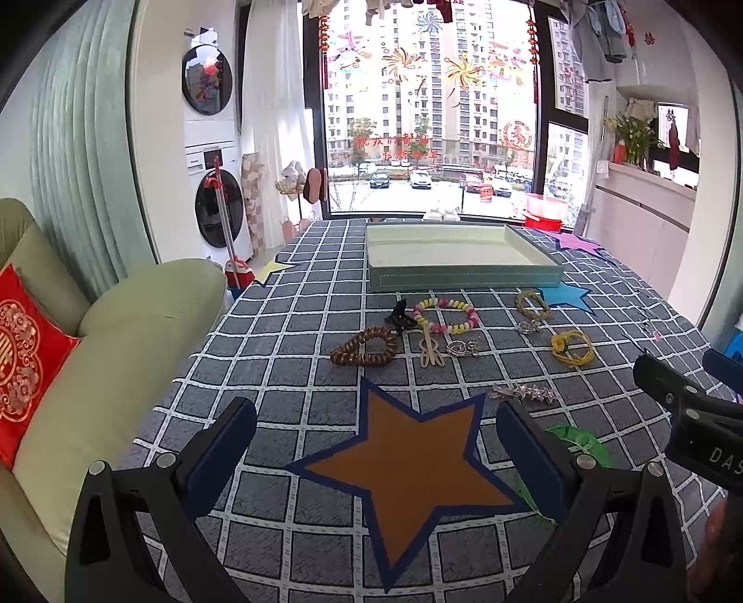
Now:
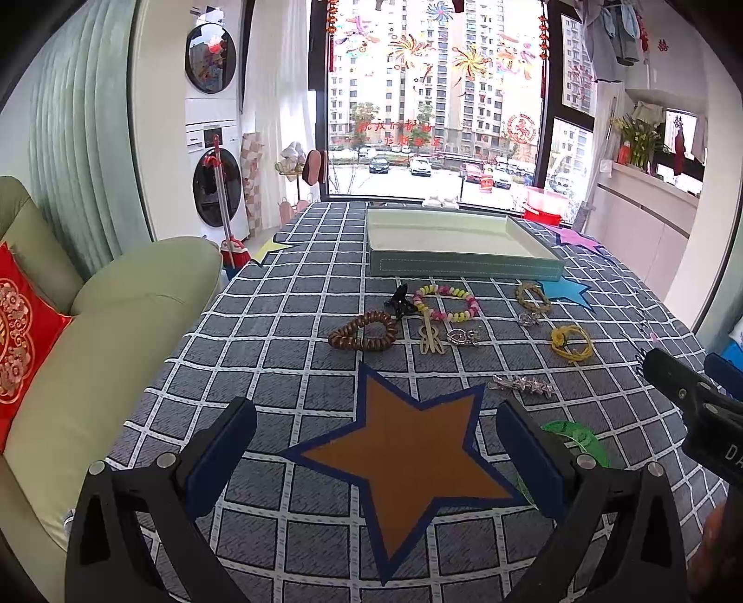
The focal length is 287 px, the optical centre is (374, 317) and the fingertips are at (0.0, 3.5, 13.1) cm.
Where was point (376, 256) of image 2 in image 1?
[376, 273]
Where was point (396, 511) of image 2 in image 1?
[398, 520]
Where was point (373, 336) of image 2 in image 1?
[374, 351]
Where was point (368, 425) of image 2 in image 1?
[369, 438]
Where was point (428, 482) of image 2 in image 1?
[429, 491]
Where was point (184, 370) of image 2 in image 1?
[191, 390]
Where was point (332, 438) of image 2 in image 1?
[335, 451]
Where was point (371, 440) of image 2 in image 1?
[373, 452]
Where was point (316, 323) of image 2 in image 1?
[318, 341]
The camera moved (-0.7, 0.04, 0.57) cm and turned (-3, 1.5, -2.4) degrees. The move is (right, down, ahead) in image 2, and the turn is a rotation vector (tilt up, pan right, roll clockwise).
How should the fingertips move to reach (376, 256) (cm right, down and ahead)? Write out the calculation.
In image 1: (376, 273)
Lens distortion: small
Corrected for the turn = (376, 273) rotated by (3, -1.5, 2.4) degrees = (371, 257)
Shift in x = 371 - 376 = -5 px, too small to triangulate
Depth by eye ~ 34.0 cm
Right of the camera = (x - centre x) * depth / focal length = (376 - 374) * 34.0 / 287 = 0.2 cm
Down from the camera = (y - centre y) * depth / focal length = (256 - 317) * 34.0 / 287 = -7.2 cm
Offset = (right, down, depth) - fingertips = (0.2, -7.2, 34.0) - (0.0, 3.5, 13.1) = (0.2, -10.7, 20.9) cm
Between the fingers? no
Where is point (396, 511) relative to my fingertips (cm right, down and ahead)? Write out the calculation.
In image 1: (398, 520)
Lens distortion: noticeable, but triangulation still works here
Corrected for the turn = (398, 520) rotated by (3, -1.5, 2.4) degrees = (382, 499)
Shift in x = 382 - 396 = -14 px
Pixels from centre = 382 - 374 = 8 px
Depth = (focal length * move right - pixels from centre * move ahead) / shift = (287 * (-0.7) - 8 * 0.57) / (-14) = (-200.9 - 4.56) / (-14) = -205.46 / (-14) = 14.7 cm
Right of the camera ~ 1.3 cm
Down from the camera ~ 12.0 cm
Offset = (right, down, depth) - fingertips = (1.3, 12.0, 14.7) - (0.0, 3.5, 13.1) = (1.3, 8.5, 1.6) cm
Between the fingers? no
